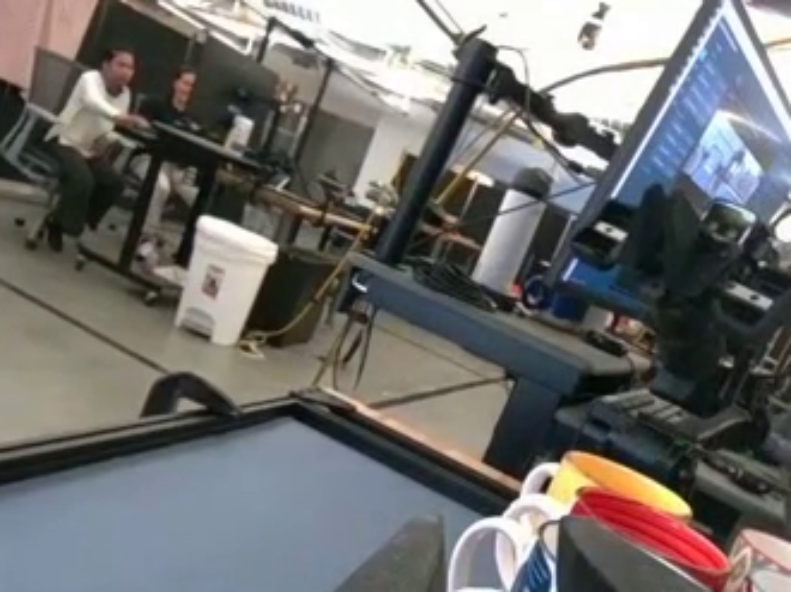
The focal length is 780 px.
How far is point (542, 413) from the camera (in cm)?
115.9
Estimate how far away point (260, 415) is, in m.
0.768
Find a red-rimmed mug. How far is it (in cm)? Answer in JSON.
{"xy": [662, 526], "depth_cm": 41.7}
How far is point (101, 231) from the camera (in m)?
4.342
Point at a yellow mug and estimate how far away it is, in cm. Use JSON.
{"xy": [583, 468], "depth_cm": 49.7}
